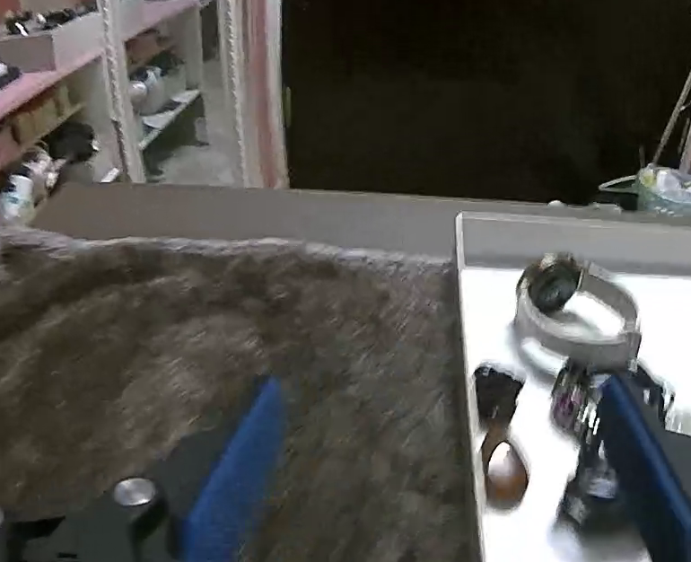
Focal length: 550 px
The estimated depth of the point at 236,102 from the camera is 146.1 cm.
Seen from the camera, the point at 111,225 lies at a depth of 40.7 cm.
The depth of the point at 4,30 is 116.0 cm.
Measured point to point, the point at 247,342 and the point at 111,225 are 17.9 cm apart.
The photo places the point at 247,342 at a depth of 30.8 cm.
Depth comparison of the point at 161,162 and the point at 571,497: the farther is the point at 161,162.
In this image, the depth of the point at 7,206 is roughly 115.8 cm.
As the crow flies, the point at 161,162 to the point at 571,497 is 203.6 cm.
